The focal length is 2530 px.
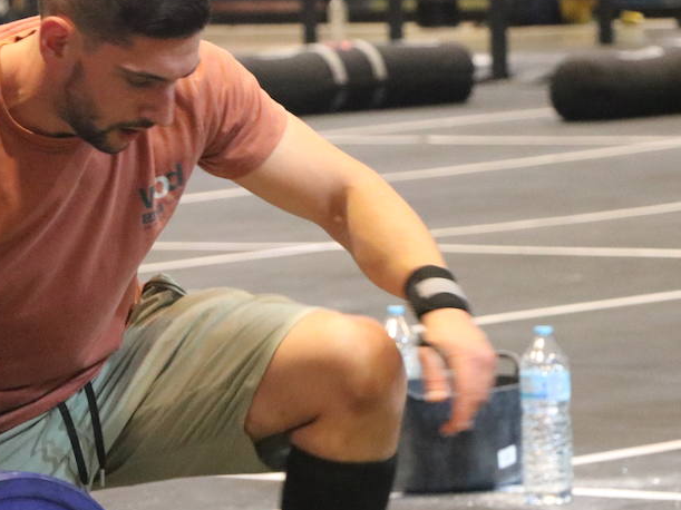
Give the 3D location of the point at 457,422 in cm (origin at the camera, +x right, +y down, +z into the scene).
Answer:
(14, 20, 302)

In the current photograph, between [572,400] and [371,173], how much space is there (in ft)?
8.27

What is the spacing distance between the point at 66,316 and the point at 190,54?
442 millimetres

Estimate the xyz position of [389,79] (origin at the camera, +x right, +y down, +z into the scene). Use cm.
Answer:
(27, -97, 1398)

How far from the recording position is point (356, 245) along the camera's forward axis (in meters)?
3.39

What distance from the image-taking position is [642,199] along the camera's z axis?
31.5 feet

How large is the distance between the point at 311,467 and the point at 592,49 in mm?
15057

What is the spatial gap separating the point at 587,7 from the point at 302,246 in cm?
1179

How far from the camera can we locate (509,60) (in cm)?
1756

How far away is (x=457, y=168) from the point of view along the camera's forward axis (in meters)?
10.9

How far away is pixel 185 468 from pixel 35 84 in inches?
24.3

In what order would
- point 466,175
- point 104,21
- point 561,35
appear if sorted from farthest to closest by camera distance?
point 561,35
point 466,175
point 104,21

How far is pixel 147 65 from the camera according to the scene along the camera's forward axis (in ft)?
9.82

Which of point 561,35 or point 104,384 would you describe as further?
point 561,35

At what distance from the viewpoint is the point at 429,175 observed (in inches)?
420

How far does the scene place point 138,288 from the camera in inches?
140

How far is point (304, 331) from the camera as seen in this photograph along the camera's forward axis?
329 centimetres

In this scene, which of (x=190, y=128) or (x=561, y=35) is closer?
(x=190, y=128)

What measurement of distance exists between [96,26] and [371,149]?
893 centimetres

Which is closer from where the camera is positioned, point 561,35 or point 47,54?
point 47,54

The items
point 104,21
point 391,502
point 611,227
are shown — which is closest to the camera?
point 104,21

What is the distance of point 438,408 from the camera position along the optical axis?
16.1 feet

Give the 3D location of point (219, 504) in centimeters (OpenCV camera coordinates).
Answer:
(-24, 49, 495)
